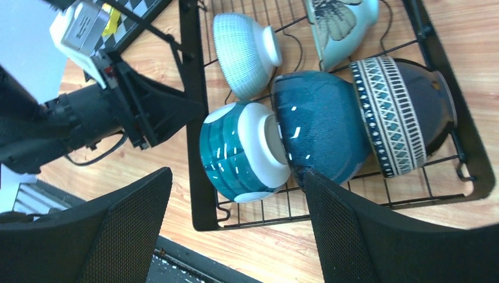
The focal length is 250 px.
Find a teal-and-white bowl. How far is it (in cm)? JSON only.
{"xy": [243, 157], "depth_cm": 21.2}
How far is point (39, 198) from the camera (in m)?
0.64
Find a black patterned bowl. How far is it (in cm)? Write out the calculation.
Location: (406, 103)
Opposite edges: (393, 58), (423, 164)
Size in the image = sqrt((423 - 393)^2 + (164 - 58)^2) = 110 px
Actual size ≈ 8.5 cm
Depth = focal length * actual size / size in the image = 250 * 8.5 / 110 = 19.3 cm
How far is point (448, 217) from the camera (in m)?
0.24
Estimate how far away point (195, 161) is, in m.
0.35
